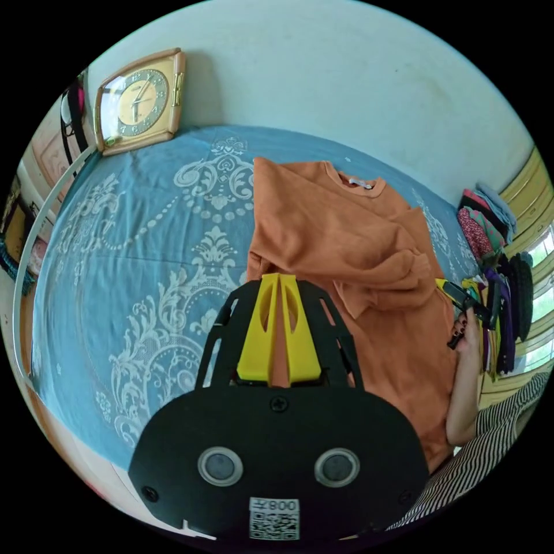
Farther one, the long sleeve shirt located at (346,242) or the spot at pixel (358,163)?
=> spot at pixel (358,163)
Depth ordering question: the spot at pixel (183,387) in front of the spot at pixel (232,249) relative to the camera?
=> Yes.
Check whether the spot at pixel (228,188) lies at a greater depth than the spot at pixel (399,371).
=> Yes.
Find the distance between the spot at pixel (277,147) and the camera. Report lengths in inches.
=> 16.9
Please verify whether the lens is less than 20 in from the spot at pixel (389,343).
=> Yes.
